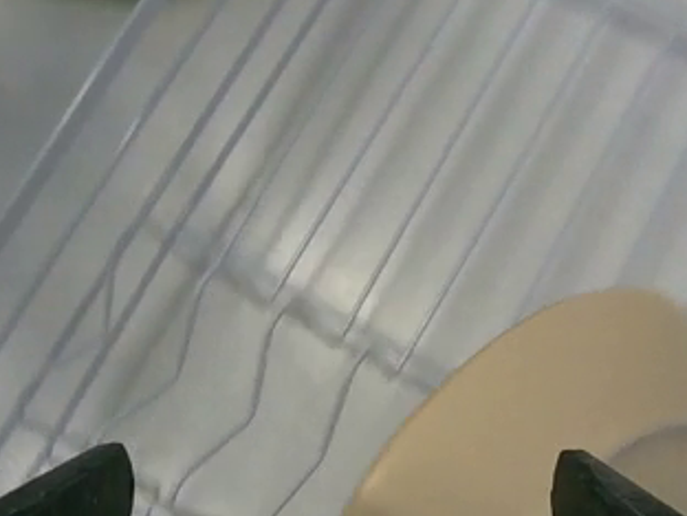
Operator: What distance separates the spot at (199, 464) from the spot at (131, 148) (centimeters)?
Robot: Just about 14.6 cm.
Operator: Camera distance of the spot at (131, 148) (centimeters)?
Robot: 40.2 cm, roughly.
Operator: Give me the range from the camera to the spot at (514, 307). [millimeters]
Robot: Estimated at 372 mm.
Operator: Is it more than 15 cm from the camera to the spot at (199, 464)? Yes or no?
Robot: Yes
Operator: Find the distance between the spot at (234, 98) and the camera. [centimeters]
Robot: That's 40.6 cm.
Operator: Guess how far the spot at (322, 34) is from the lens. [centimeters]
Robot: That's 41.3 cm.
